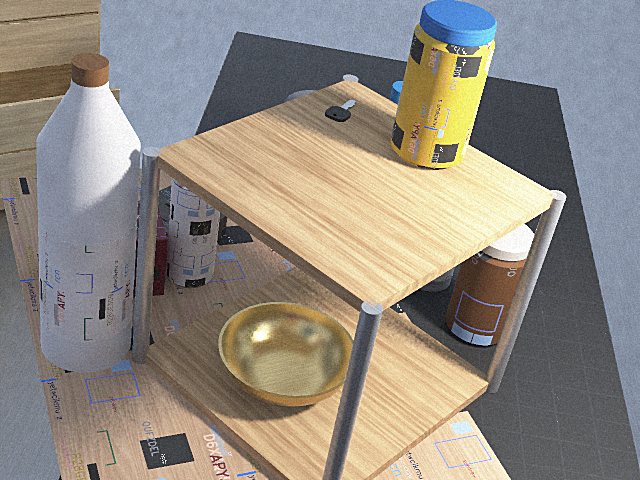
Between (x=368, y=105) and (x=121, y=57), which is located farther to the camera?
(x=121, y=57)

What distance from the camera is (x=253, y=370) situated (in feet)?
3.212

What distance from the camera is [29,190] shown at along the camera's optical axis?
118.9cm

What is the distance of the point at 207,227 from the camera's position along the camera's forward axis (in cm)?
104.1

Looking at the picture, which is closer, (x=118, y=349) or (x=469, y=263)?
(x=118, y=349)

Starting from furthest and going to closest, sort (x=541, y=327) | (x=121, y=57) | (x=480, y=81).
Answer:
1. (x=121, y=57)
2. (x=541, y=327)
3. (x=480, y=81)

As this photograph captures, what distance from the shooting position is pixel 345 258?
0.768 m

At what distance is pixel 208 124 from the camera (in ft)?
4.510

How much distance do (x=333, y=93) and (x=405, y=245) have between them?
24.6 centimetres

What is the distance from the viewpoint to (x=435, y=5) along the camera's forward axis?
33.26 inches

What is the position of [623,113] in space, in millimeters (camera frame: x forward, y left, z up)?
(3560, -1082, 451)

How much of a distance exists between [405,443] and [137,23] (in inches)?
113.73

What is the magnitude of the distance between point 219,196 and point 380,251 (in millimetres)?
139

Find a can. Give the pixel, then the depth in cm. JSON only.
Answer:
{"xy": [191, 238], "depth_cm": 104.4}

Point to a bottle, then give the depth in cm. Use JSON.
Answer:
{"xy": [87, 223], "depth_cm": 86.0}

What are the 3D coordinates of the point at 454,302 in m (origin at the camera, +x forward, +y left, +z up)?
(1.075, -0.145, -0.067)

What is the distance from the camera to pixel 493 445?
968 millimetres

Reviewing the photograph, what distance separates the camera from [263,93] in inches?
57.85

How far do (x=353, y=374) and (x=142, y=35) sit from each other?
292.6cm
